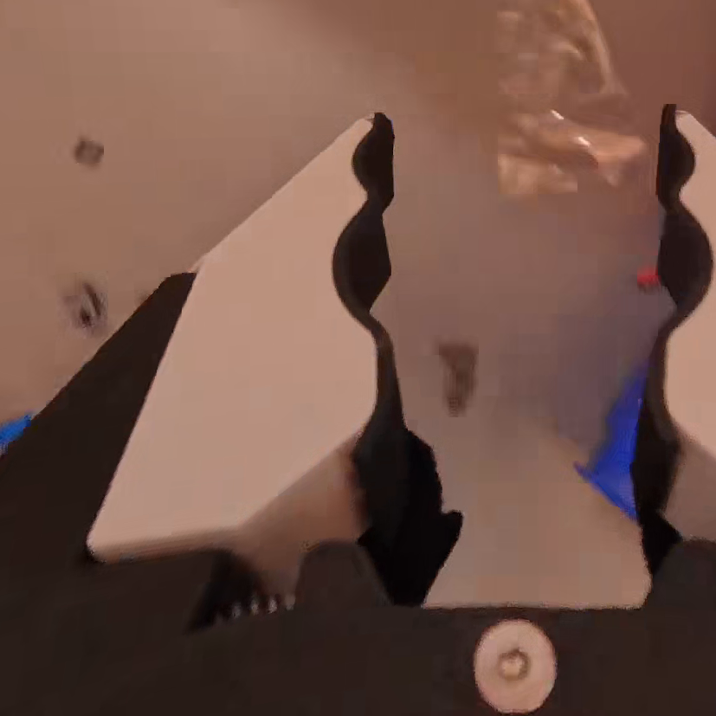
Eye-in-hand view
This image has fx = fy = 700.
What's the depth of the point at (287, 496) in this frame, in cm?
7 cm.
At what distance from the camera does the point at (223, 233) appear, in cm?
27 cm.
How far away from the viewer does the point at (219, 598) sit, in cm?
7 cm.
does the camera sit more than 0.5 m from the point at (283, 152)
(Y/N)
N.
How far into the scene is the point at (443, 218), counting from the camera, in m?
0.26 m.
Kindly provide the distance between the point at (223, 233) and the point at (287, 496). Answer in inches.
8 in.
